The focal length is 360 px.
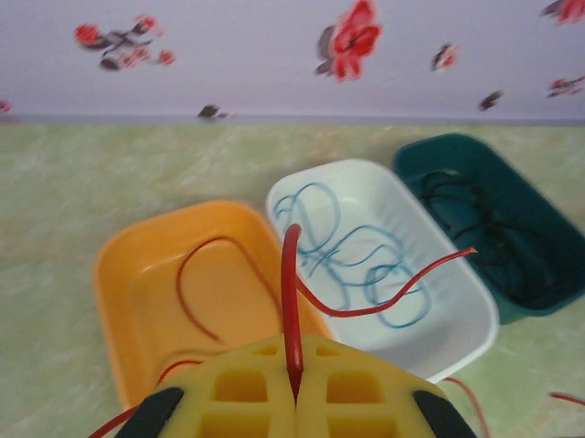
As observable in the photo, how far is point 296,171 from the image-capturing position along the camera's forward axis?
49.7 cm

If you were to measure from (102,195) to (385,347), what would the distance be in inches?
14.39

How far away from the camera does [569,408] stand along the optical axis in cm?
35.7

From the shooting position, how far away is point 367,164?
430 mm

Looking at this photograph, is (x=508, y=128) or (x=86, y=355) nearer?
(x=86, y=355)

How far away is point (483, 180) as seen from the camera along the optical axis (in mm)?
497

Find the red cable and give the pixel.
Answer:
(291, 283)

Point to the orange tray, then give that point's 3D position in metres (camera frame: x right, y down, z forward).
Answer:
[146,292], at (-0.148, 0.075, 0.362)

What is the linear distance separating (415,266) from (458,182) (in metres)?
0.176

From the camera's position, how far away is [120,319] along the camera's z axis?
12.46 inches

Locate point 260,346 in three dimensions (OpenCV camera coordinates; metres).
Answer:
(-0.007, 0.029, 0.081)

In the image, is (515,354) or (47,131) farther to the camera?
(47,131)

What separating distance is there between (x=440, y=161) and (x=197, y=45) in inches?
14.51

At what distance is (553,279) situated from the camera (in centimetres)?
43.2

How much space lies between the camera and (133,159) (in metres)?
0.469

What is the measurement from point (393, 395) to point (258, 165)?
0.448 m

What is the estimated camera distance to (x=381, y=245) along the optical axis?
0.437 metres

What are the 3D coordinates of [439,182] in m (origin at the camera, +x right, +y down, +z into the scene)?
(0.210, -0.051, 0.514)

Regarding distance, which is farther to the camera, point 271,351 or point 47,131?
point 47,131
